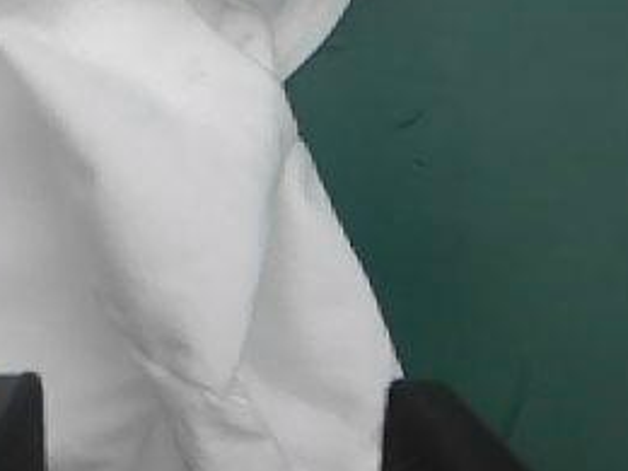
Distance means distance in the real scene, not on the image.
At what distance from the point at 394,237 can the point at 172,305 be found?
2.58 inches

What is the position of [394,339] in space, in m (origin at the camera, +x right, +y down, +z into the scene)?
(0.018, 0.023, 0.277)

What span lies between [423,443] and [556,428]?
0.594 ft

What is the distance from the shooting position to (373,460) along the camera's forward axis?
0.27 meters

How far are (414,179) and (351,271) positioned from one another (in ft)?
0.09

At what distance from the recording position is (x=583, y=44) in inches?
10.69

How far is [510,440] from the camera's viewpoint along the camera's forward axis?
0.917ft

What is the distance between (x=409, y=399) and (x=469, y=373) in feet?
0.55

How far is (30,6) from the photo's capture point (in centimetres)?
25.8

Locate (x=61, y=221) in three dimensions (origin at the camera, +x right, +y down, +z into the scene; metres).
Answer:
(-0.056, -0.003, 0.263)

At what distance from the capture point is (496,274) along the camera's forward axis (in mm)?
276

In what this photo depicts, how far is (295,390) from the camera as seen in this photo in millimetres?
265

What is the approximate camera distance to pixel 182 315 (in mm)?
230

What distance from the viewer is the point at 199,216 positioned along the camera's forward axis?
23.8 centimetres

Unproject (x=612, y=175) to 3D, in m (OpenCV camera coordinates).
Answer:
(0.066, -0.014, 0.274)

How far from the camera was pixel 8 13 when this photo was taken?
256mm

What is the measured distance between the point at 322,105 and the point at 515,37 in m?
0.05

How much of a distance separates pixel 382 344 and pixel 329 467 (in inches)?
1.14
